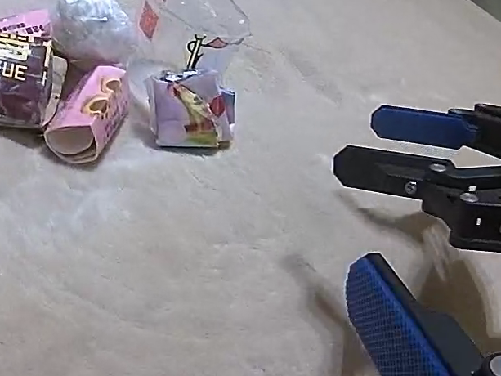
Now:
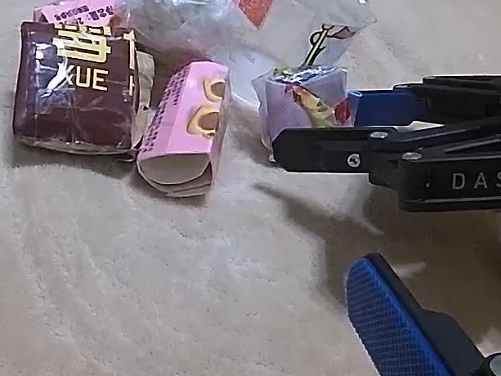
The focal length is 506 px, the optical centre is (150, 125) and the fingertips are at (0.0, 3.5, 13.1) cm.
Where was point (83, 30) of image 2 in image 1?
[13, 37]
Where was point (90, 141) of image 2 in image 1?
[8, 116]
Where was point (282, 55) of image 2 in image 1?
[167, 60]
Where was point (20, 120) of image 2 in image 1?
out of view
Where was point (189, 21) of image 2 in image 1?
[94, 34]
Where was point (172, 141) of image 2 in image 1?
[68, 118]
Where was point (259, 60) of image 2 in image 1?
[151, 64]
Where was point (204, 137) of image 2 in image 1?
[90, 115]
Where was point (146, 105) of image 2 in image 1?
[57, 95]
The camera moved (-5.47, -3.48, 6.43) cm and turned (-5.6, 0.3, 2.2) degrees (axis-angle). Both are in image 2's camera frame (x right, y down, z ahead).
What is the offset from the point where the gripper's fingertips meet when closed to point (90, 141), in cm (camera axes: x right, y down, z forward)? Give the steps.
Match in image 1: (8, 116)
Lens distortion: small
With the camera's turn undone = (8, 116) rotated by (5.6, -0.3, -2.2) degrees = (3, 72)
Shift in x = 3 − 90 = -87 px
Pixels from centre = 3 − 150 = -147 px
Depth = (focal length × move right − pixels from centre × move ahead) ÷ shift = (506 × (-5.47) − (-147) × 6.43) ÷ (-87) = (-2767.82 − (-945.21)) ÷ (-87) = -1822.61 ÷ (-87) = 20.9 cm
Right of the camera = (x − centre x) × depth ÷ focal length = (90 − 150) × 20.9 ÷ 506 = -2.5 cm
Down from the camera = (y − centre y) × depth ÷ focal length = (141 − 125) × 20.9 ÷ 506 = 0.7 cm
From the fingertips = (right, down, depth) − fingertips = (-2.5, 0.7, 20.9) − (0.0, 3.5, 13.1) = (-2.5, -2.8, 7.8) cm
Between the fingers? no
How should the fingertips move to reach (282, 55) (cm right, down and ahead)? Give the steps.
Match in image 1: (167, 60)
Lens distortion: small
With the camera's turn undone = (167, 60) rotated by (5.6, -0.3, -2.2) degrees = (161, 8)
Shift in x = 161 − 282 = -121 px
Pixels from centre = 161 − 150 = 11 px
Depth = (focal length × move right − pixels from centre × move ahead) ÷ shift = (506 × (-5.47) − 11 × 6.43) ÷ (-121) = (-2767.82 − 70.73) ÷ (-121) = -2838.55 ÷ (-121) = 23.5 cm
Right of the camera ≈ 6.3 cm
Down from the camera ≈ -3.4 cm
From the fingertips = (right, down, depth) − fingertips = (6.3, -3.4, 23.5) − (0.0, 3.5, 13.1) = (6.3, -6.9, 10.4) cm
Between the fingers? no
